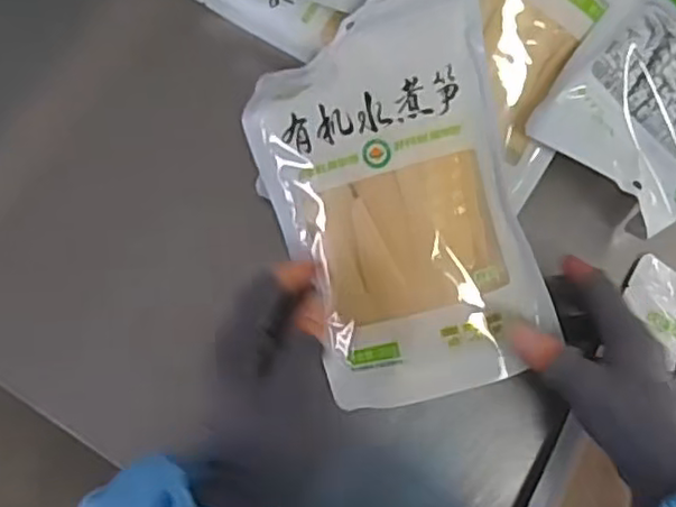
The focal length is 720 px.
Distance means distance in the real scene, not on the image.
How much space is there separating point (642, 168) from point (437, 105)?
0.14 m

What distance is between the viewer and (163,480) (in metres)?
0.36

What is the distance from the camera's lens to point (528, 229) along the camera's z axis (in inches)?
23.81

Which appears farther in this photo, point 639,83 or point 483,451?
point 483,451

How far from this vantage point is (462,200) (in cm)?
44.7

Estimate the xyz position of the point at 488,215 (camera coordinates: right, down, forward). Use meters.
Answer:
(0.097, -0.024, 0.449)

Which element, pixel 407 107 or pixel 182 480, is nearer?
pixel 182 480

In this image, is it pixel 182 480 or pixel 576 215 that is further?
pixel 576 215

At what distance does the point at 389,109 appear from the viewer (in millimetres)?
438

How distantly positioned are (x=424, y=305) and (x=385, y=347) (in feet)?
0.13

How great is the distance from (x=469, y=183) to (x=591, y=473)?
0.21 m

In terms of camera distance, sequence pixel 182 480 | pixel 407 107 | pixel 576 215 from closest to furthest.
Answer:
pixel 182 480, pixel 407 107, pixel 576 215

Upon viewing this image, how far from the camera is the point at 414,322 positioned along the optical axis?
450 millimetres

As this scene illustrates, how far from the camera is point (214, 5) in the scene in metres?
0.52

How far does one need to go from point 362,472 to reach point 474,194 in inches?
8.13

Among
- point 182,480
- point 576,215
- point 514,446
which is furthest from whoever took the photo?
point 576,215

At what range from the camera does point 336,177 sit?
0.45 meters

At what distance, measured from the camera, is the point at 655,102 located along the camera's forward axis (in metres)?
0.44

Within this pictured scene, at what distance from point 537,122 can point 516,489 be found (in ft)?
0.82

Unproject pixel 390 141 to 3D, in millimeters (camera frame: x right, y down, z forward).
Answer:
(34, -68, 436)

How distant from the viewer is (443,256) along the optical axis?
44.7cm

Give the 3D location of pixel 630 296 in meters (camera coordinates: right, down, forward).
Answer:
(0.207, 0.030, 0.483)

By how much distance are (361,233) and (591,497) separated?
23.3 centimetres
